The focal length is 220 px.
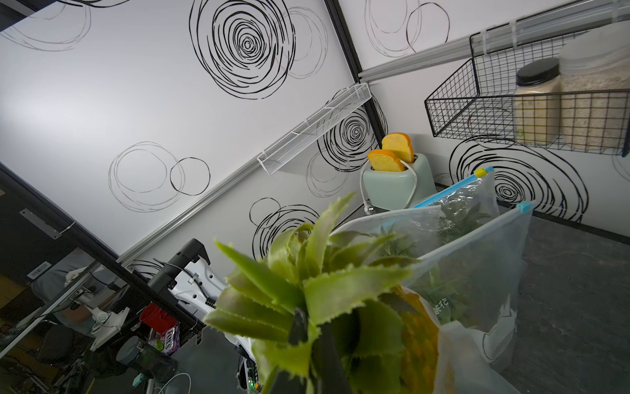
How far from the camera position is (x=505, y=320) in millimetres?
329

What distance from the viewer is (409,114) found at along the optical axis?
757mm

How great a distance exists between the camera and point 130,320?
1.169 meters

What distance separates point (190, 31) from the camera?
0.625 metres

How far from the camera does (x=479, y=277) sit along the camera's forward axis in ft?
1.015

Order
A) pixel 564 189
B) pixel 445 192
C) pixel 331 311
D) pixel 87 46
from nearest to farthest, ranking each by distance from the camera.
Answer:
pixel 331 311
pixel 445 192
pixel 564 189
pixel 87 46

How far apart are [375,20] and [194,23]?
526 mm

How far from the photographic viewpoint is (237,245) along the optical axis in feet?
2.787

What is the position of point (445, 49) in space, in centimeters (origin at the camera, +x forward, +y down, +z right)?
(50.9, -31.6, 31.8)

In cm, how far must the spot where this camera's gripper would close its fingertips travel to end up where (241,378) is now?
70.3

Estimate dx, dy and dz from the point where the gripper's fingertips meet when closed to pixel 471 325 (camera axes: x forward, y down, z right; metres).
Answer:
(0.219, 0.122, 0.232)

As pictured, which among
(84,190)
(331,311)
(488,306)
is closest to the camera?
(331,311)

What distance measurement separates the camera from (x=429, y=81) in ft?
2.043

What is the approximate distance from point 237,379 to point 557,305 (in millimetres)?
767

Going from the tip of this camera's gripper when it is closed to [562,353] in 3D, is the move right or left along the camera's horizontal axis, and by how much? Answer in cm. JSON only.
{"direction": "right", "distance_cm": 42.7}

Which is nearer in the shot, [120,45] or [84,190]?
[120,45]

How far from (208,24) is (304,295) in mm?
797

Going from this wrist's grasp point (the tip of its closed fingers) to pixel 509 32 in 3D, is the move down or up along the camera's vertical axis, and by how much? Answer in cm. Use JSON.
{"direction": "up", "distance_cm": 32.4}

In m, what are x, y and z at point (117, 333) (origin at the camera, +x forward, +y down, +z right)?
(1.120, 0.656, -0.978)

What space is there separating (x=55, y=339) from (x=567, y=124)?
221.2 cm

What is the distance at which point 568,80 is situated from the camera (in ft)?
0.879

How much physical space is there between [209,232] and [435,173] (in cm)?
85.5

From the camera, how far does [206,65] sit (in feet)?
2.164

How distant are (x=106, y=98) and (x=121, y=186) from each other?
23.0 centimetres

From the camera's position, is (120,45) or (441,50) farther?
(120,45)

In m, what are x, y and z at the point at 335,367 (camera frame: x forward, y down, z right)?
(0.063, 0.046, 0.008)

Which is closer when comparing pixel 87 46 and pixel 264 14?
pixel 87 46
